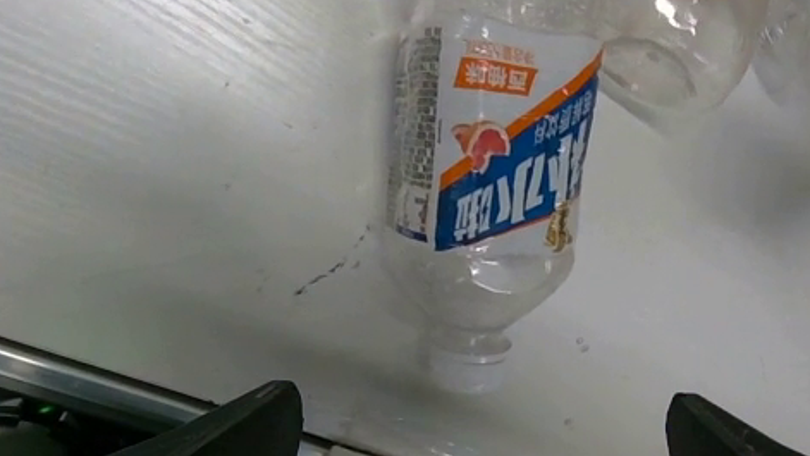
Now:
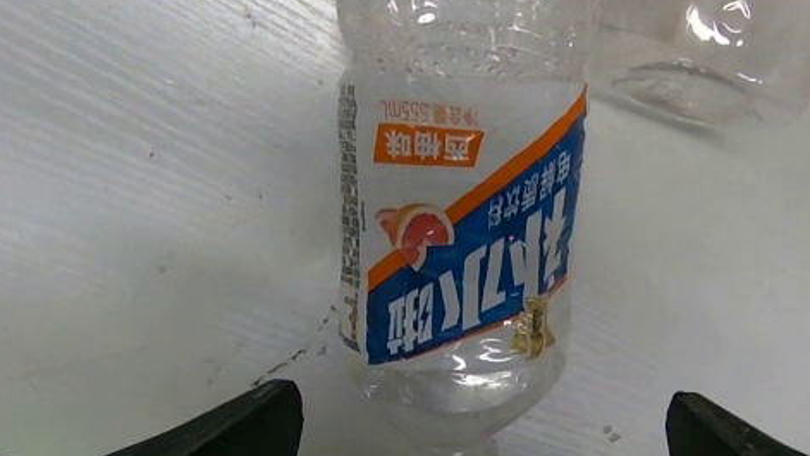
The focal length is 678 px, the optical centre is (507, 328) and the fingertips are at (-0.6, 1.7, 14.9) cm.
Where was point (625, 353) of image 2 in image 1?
[594, 275]
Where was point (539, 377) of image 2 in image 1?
[558, 269]
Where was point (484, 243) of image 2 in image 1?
[530, 156]
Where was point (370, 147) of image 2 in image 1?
[452, 75]
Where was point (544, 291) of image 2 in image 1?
[568, 198]
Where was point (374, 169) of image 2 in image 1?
[453, 93]
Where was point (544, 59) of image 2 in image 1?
[578, 20]
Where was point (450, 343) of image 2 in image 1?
[502, 234]
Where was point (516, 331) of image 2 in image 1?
[549, 227]
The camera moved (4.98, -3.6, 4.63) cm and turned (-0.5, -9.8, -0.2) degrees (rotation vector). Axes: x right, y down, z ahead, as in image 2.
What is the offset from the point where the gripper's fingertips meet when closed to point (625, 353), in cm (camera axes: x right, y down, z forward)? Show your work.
Match in image 1: (594, 275)
Lens distortion: small
Without the rotation = (594, 275) rotated by (0.5, 9.8, 0.2) degrees = (716, 267)
Disparity in x = 716 − 625 = 91 px
Pixels from centre = 716 − 507 = 209 px
Depth = (focal length × move right − pixels from centre × move ahead) / disparity = (678 × 4.98 − 209 × 4.63) / 91 = (3376.44 − 967.67) / 91 = 2408.77 / 91 = 26.5 cm
Right of the camera = (x − centre x) × depth / focal length = (625 − 507) × 26.5 / 678 = 4.6 cm
Down from the camera = (y − centre y) × depth / focal length = (353 − 328) × 26.5 / 678 = 1.0 cm
From the fingertips = (right, down, depth) − fingertips = (4.6, 1.0, 26.5) − (-0.6, 1.7, 14.9) = (5.2, -0.7, 11.6) cm
Would closing now pinch that exact spot? no
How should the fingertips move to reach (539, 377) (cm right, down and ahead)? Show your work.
Match in image 1: (558, 269)
Lens distortion: small
Without the rotation = (558, 269) rotated by (0.5, 9.8, 0.2) degrees = (678, 262)
Disparity in x = 678 − 539 = 139 px
Pixels from centre = 678 − 507 = 171 px
Depth = (focal length × move right − pixels from centre × move ahead) / disparity = (678 × 4.98 − 171 × 4.63) / 139 = (3376.44 − 791.73) / 139 = 2584.71 / 139 = 18.6 cm
Right of the camera = (x − centre x) × depth / focal length = (539 − 507) × 18.6 / 678 = 0.9 cm
Down from the camera = (y − centre y) × depth / focal length = (377 − 328) × 18.6 / 678 = 1.3 cm
From the fingertips = (right, down, depth) − fingertips = (0.9, 1.3, 18.6) − (-0.6, 1.7, 14.9) = (1.5, -0.4, 3.7) cm
Would closing now pinch that exact spot? no
